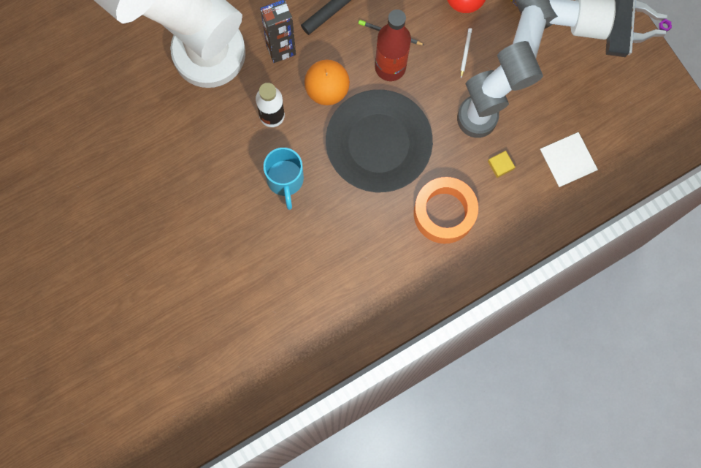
**Question:** How far is the block seen at (x=501, y=164) from me, looking through this camera? Measure in m. Digits only.
**Answer:** 2.03

**Question:** is the spot at (x=296, y=175) further away than 3 meters from cam
Write 1 for yes and 0 for no.
**Answer:** 0

**Question:** How far away does the bottle seen at (x=393, y=47) sit from the point where this was shot? Measure in m. Digits only.
**Answer:** 1.93

**Question:** Of the spot at (x=518, y=75) and the spot at (x=482, y=58), which sits deeper in the scene?
**Answer:** spot at (x=482, y=58)

**Question:** So how much further back is the spot at (x=659, y=288) than the box seen at (x=278, y=31), then? Measure in m. Digits only.
**Answer:** 0.86

**Question:** How much distance separates the camera from the plate seen at (x=379, y=140)? Measure in m. Digits only.
**Answer:** 2.05

**Question:** I'd like the distance from the camera to the spot at (x=613, y=81). Measure in m. Digits only.
**Answer:** 2.09

**Question:** How far is the spot at (x=58, y=459) from me, looking through this camera? Measure in m. Digits only.
**Answer:** 1.93

